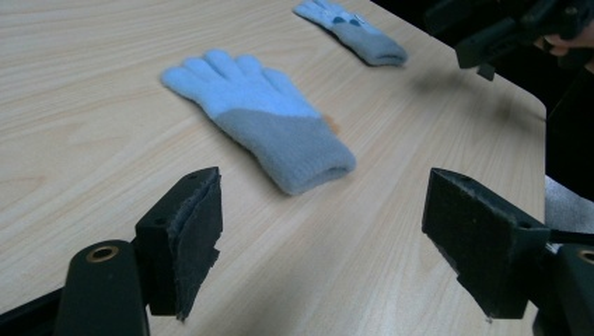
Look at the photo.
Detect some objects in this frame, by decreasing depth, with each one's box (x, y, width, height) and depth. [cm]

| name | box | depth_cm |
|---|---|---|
| blue and gray glove | [293, 0, 115, 66] | 30.2 |
| blue and gray glove | [161, 50, 195, 145] | 19.4 |

